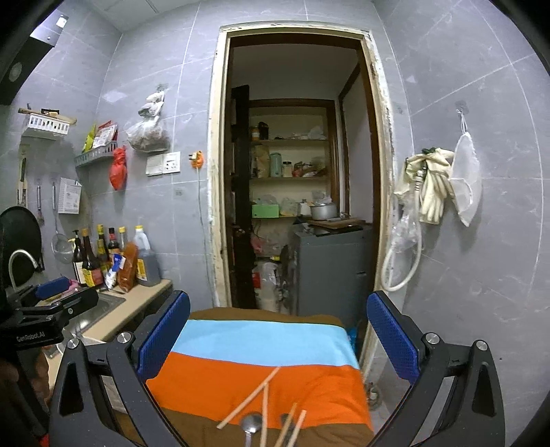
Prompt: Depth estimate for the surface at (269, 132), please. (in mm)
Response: 2012

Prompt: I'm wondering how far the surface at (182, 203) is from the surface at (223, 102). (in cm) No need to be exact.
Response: 46

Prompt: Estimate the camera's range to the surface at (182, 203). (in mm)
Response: 792

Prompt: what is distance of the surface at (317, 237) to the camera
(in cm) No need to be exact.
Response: 117

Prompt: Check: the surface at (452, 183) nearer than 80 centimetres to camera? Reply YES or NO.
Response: YES

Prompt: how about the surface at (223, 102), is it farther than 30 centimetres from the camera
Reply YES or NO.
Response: YES

